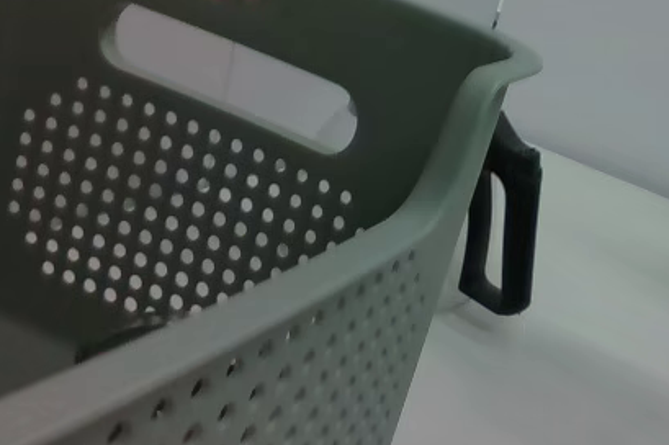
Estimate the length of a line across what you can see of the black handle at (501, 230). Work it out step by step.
Real span ≈ 10.0 cm
Endpoints: (493, 310), (513, 128)
Apparent span = sqrt((513 - 493)^2 + (310 - 128)^2) = 183 px
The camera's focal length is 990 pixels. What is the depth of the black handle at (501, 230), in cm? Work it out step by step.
Depth = focal length * real span / apparent span = 990 * 10.0 / 183 = 54.1 cm
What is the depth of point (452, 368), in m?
0.507
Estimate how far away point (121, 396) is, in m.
0.151
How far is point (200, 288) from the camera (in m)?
0.388
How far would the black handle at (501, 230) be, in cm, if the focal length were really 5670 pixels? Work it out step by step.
Depth = focal length * real span / apparent span = 5670 * 10.0 / 183 = 309.8 cm
